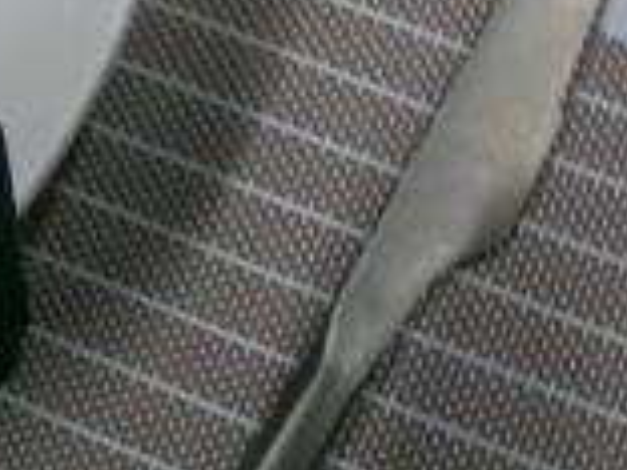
camera-nearest of the point at [34, 431] and the point at [50, 2]:
point at [50, 2]
viewer distance to the point at [271, 275] (centimeters):
16.0
the point at [363, 230] distance from lens (centimeters):
15.9
the point at [154, 331] depth estimate (centimeters):
16.1
d(the point at [363, 230], the point at [206, 14]) (centimeters):
5.0
lens-to-point at [283, 210] distance (centimeters):
16.1
the point at [206, 14] observed depth (centimeters):
16.3
